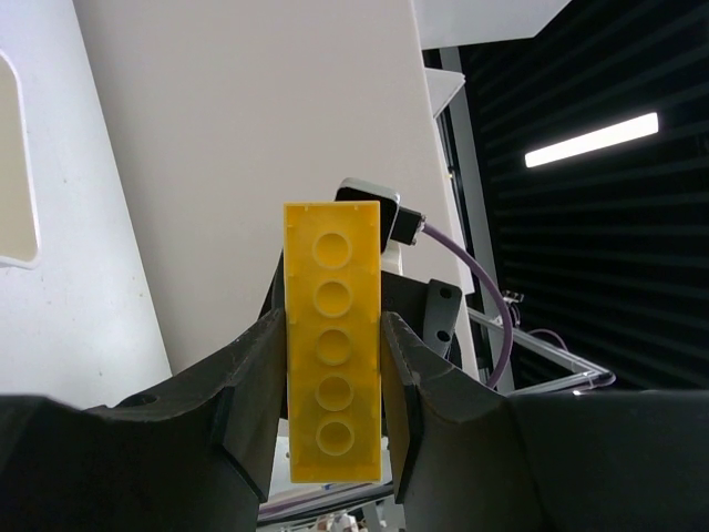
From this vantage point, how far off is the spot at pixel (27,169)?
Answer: 27.1 cm
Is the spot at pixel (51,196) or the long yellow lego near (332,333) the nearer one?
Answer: the long yellow lego near (332,333)
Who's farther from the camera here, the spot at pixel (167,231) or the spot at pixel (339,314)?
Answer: the spot at pixel (167,231)
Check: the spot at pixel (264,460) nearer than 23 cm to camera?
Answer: yes
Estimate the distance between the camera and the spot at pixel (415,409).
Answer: 7.4 cm
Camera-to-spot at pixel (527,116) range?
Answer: 287.2 cm
